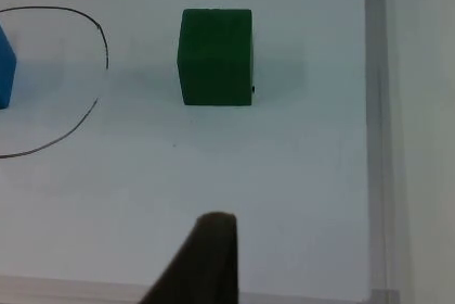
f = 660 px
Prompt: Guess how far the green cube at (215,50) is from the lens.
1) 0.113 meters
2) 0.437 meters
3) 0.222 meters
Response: 2

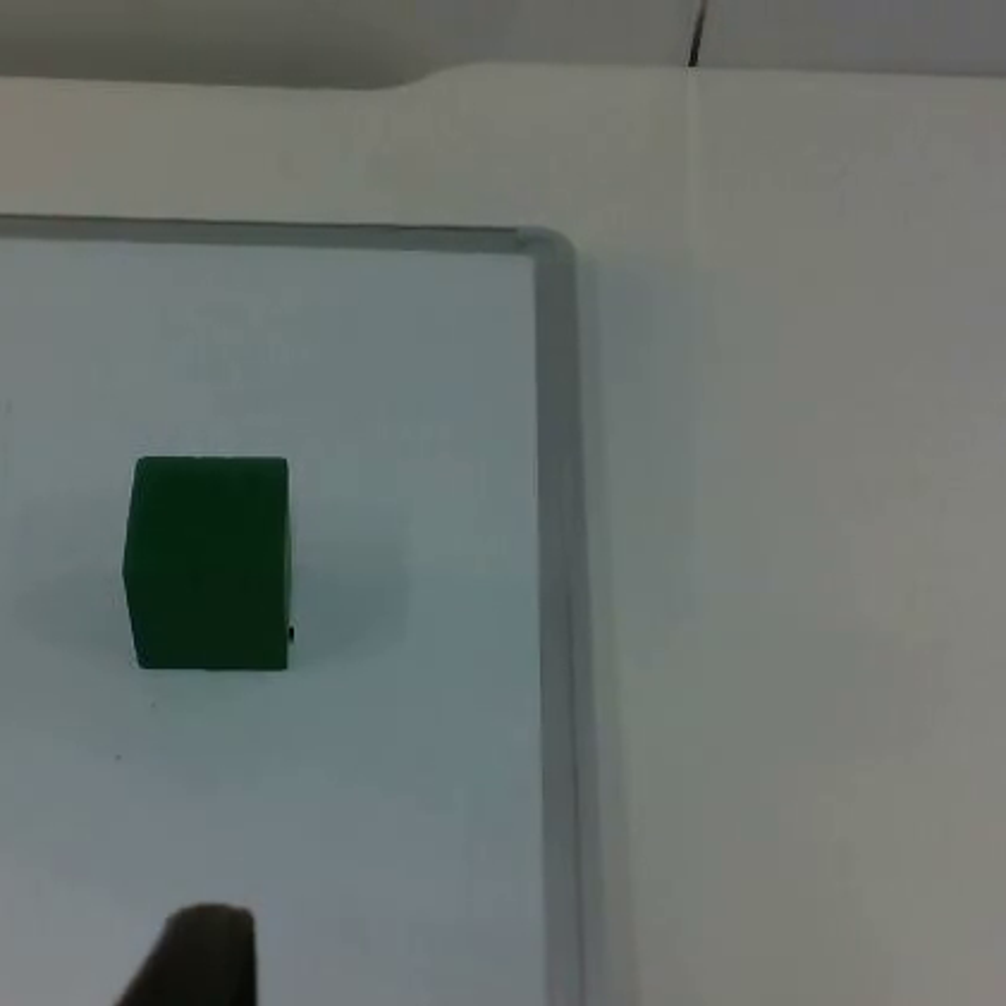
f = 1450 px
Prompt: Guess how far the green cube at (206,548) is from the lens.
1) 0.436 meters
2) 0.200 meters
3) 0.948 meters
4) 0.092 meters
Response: 1

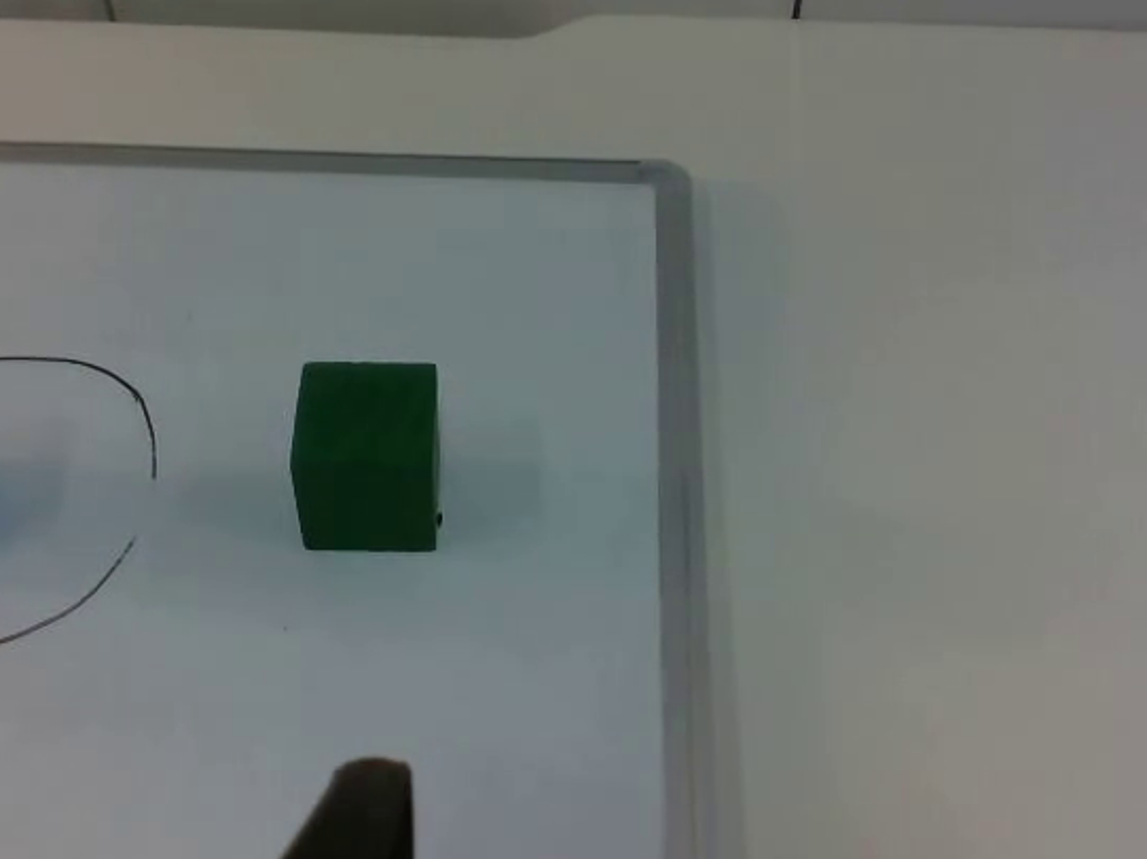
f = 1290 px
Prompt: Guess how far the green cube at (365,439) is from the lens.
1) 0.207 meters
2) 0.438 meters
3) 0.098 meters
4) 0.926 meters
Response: 2

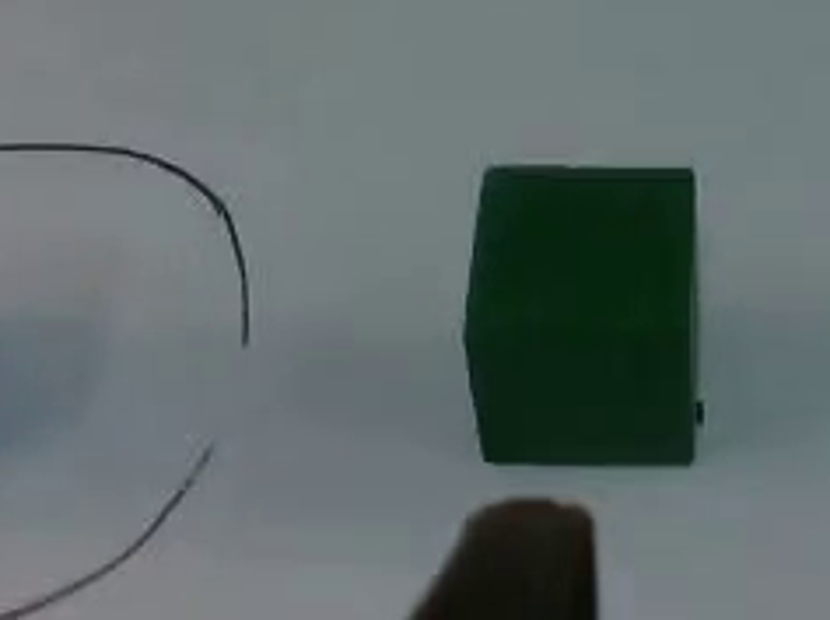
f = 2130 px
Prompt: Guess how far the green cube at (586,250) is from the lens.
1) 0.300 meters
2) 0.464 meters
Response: 2

